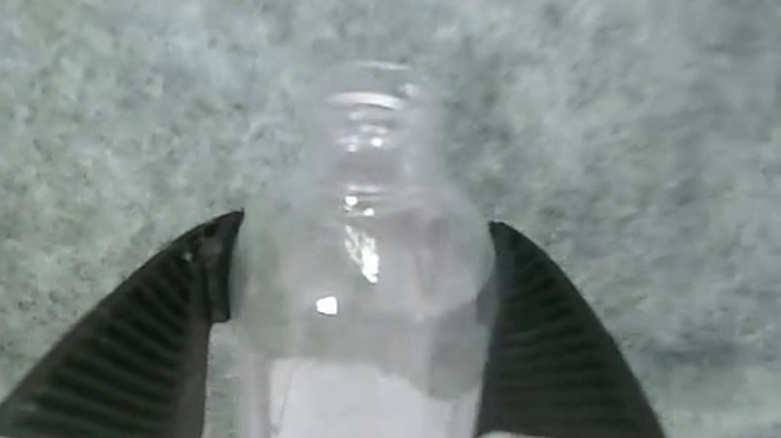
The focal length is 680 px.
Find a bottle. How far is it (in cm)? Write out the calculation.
Pixel: (363, 243)
Endpoints: (231, 277), (492, 277)
Size in pixels = 492 − 231 = 261 px
Physical size ≈ 4.5 cm
Distance = focal length × physical size / size in pixels = 680 × 4.5 / 261 = 11.7 cm
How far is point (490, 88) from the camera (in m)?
0.119
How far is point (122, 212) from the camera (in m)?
0.130
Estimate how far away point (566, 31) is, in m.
0.115
